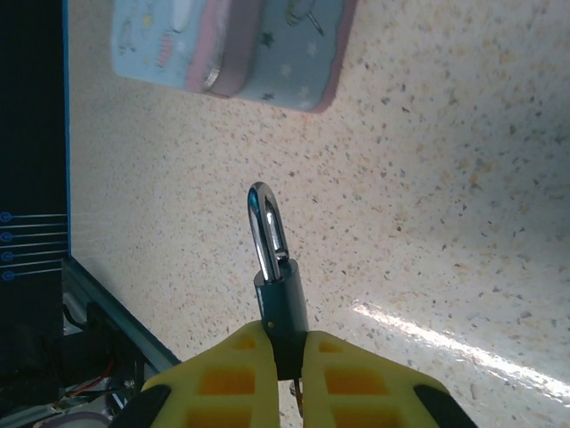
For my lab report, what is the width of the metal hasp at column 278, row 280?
From the image, the width of the metal hasp at column 278, row 280 is estimated at 1.1 centimetres.

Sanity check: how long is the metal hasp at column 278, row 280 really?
Tip to tip, the metal hasp at column 278, row 280 measures about 4.8 centimetres.

